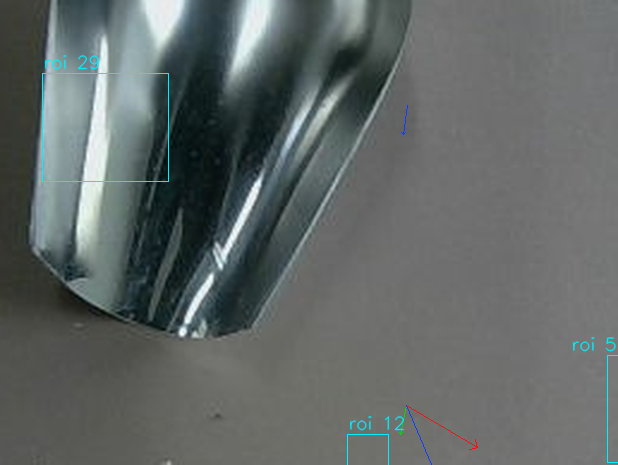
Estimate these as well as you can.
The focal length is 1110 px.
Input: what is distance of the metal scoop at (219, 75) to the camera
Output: 32 centimetres.
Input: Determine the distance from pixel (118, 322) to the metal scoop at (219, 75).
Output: 8 centimetres.
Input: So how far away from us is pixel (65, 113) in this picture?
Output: 31 centimetres.
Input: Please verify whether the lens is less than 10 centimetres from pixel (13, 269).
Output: No.
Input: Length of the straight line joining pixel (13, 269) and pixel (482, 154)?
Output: 15 centimetres.
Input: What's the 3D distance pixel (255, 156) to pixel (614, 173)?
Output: 11 centimetres.
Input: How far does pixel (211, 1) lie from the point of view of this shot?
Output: 32 centimetres.
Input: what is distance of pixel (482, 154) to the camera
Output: 34 centimetres.
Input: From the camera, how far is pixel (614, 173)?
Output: 34 centimetres.
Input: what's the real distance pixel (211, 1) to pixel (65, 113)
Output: 5 centimetres.
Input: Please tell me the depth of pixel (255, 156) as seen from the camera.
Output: 32 centimetres.
